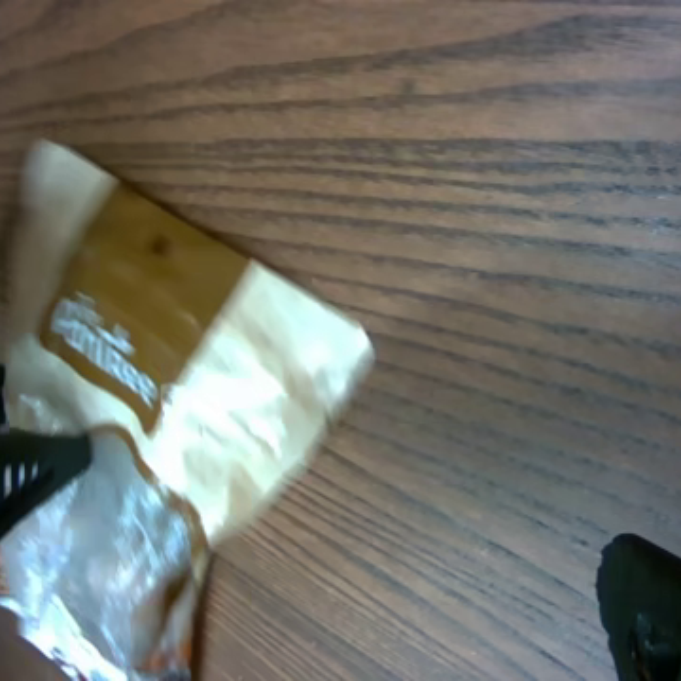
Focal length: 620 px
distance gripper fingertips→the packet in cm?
12.6
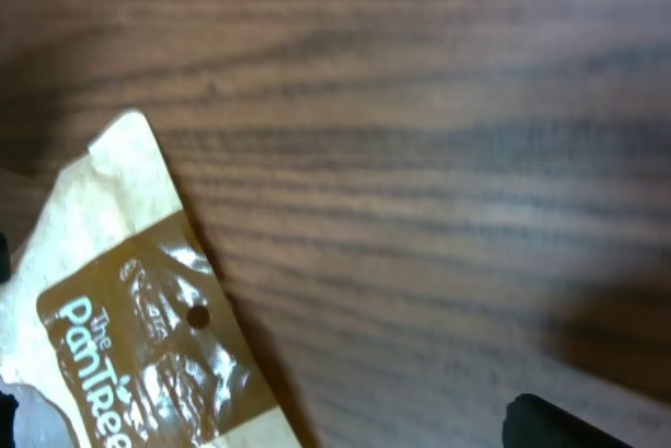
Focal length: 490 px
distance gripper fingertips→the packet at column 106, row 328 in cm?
8.6
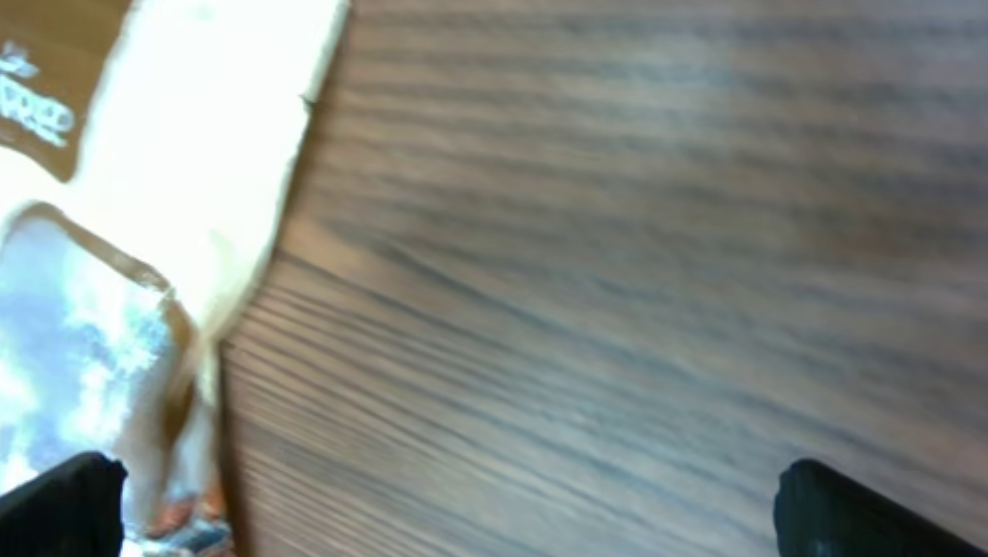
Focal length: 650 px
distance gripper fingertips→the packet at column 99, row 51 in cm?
12.5
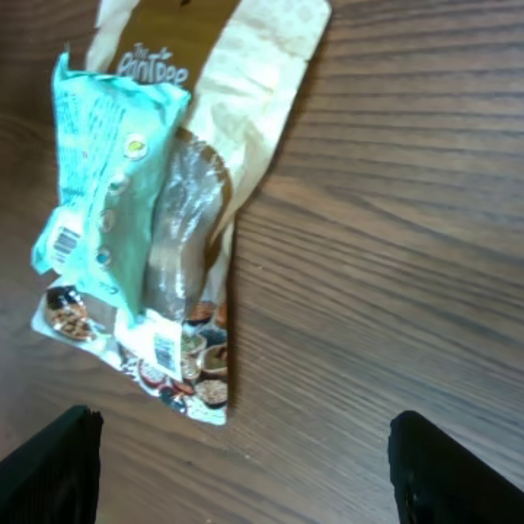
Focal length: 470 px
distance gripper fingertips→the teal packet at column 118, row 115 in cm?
16.9
